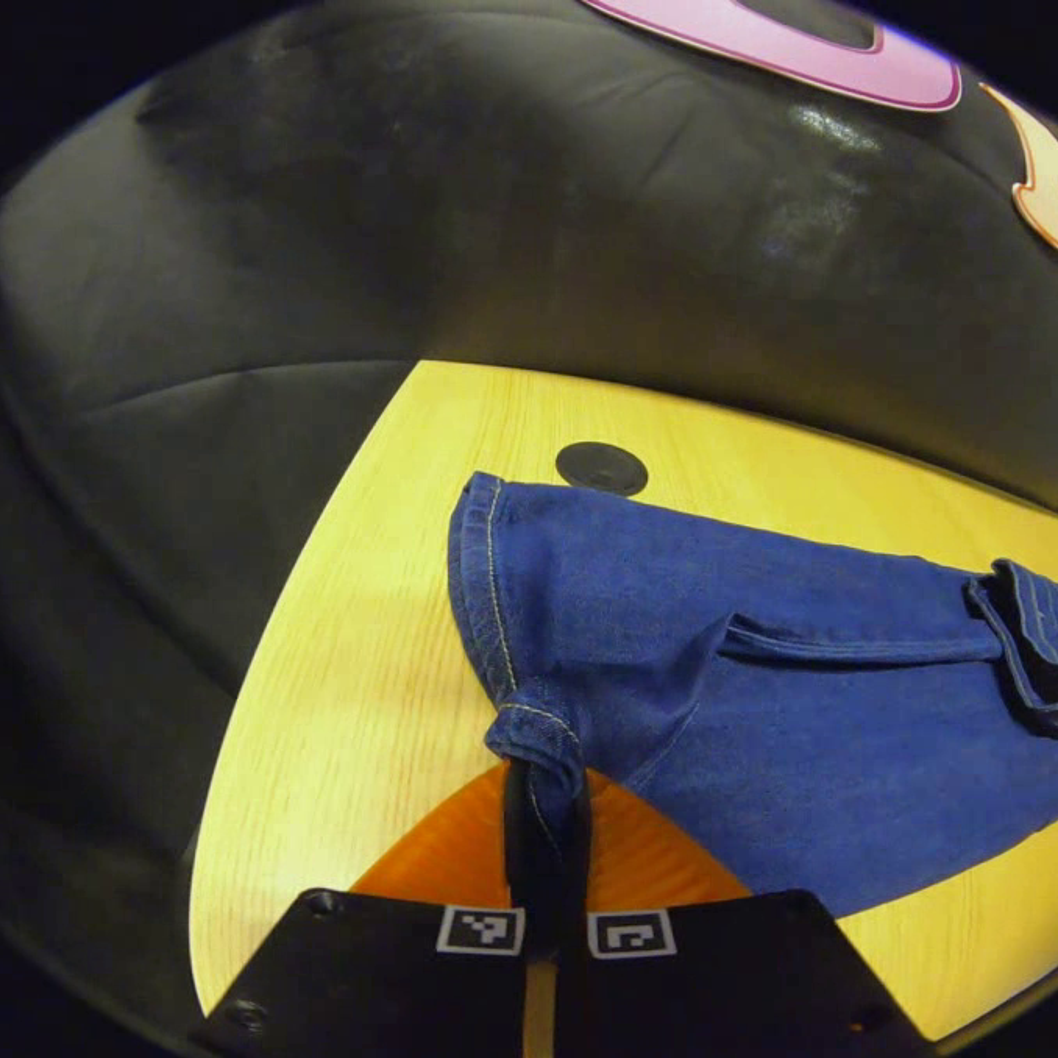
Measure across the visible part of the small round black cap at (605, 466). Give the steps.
True size ≈ 5.6 cm
Edge pixels: (556, 457), (648, 475)
Size in pixels = √((648 − 556)² + (475 − 457)²) = 94 px
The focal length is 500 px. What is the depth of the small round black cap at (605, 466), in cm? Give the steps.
Depth = focal length × true size ÷ size in pixels = 500 × 5.6 ÷ 94 = 29.8 cm
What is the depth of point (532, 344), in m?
0.33
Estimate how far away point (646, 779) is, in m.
0.15
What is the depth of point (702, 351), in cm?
32.7
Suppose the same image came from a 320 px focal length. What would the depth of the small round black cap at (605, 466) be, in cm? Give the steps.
Depth = focal length × true size ÷ size in pixels = 320 × 5.6 ÷ 94 = 19.1 cm
